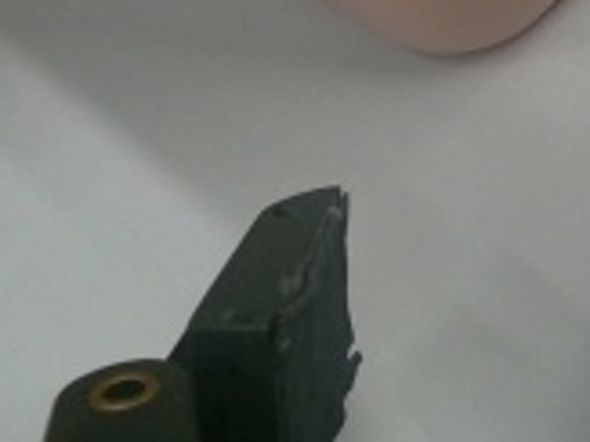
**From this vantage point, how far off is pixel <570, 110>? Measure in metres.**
0.132

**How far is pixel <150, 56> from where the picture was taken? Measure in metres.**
0.176

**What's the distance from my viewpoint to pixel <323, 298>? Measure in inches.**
3.4

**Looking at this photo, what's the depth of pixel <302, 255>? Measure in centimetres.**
8.3

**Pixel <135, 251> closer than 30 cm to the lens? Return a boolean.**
True

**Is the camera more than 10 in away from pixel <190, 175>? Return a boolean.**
False

